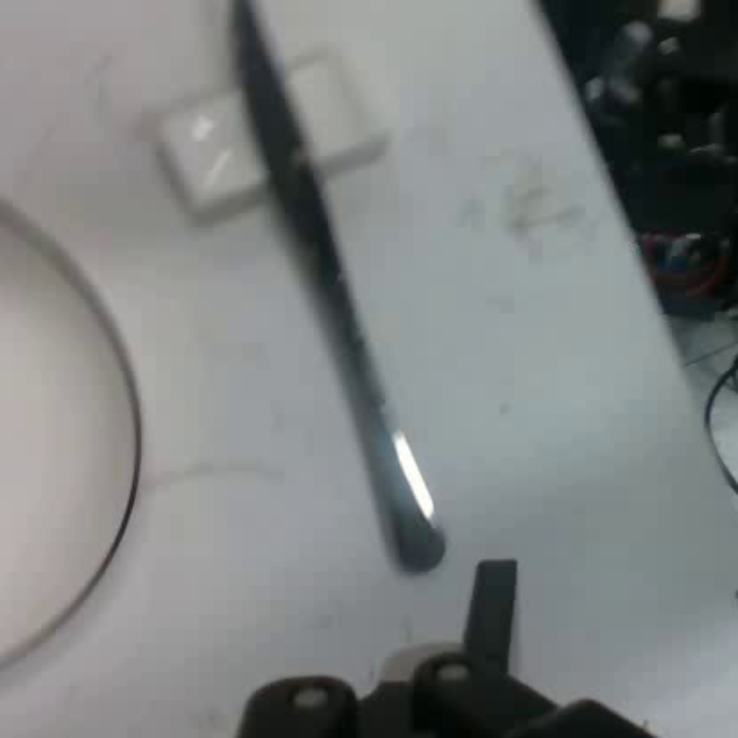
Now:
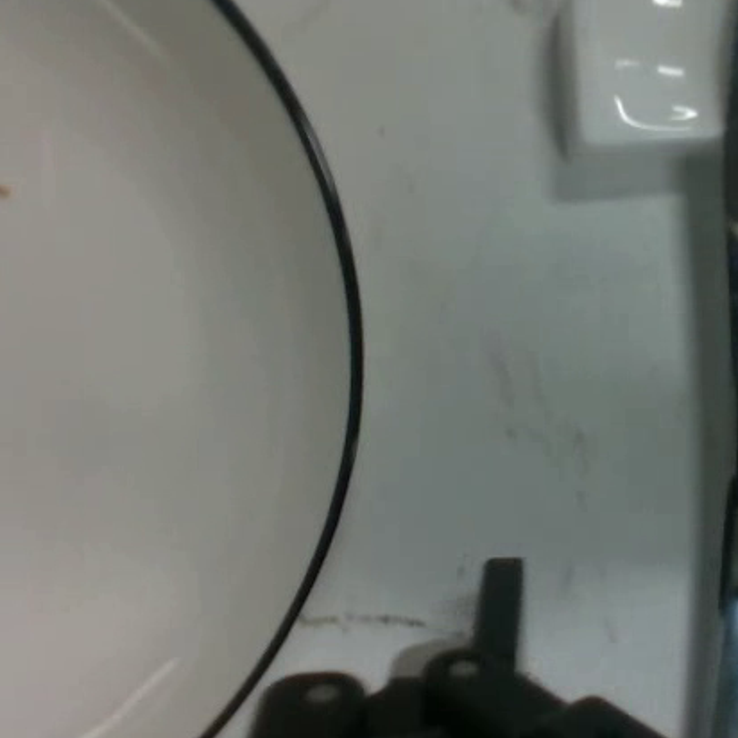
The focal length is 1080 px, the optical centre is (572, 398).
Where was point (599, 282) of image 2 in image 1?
[236, 263]
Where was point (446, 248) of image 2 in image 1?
[148, 270]
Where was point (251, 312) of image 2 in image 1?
[54, 336]
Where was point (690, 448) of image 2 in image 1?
[316, 333]
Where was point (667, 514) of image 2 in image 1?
[315, 370]
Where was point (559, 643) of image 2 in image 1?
[282, 452]
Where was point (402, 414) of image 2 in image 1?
[156, 363]
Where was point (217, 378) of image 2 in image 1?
[49, 376]
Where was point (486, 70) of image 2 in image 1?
[134, 170]
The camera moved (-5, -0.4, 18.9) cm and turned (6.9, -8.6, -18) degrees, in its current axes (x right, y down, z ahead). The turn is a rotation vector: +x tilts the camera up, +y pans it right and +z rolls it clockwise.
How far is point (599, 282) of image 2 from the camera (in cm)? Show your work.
Same point in image 1: (236, 263)
Lens distortion: small
Without the rotation = (236, 263) rotated by (-6.9, 8.6, 18) degrees = (443, 326)
Parallax in x = 443 - 599 = -156 px
Pixels from centre = 443 - 572 = -129 px
Depth = (focal length * move right - pixels from centre * move ahead) / parallax = (1080 * (-5) - (-129) * 18.9) / (-156) = (-5400 - (-2438.1)) / (-156) = -2961.9 / (-156) = 19.0 cm
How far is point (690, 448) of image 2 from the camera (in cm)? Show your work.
Same point in image 1: (316, 333)
Lens distortion: small
Without the rotation = (316, 333) rotated by (-6.9, 8.6, 18) degrees = (492, 412)
Parallax in x = 492 - 690 = -198 px
Pixels from centre = 492 - 572 = -80 px
Depth = (focal length * move right - pixels from centre * move ahead) / parallax = (1080 * (-5) - (-80) * 18.9) / (-198) = (-5400 - (-1512)) / (-198) = -3888 / (-198) = 19.6 cm
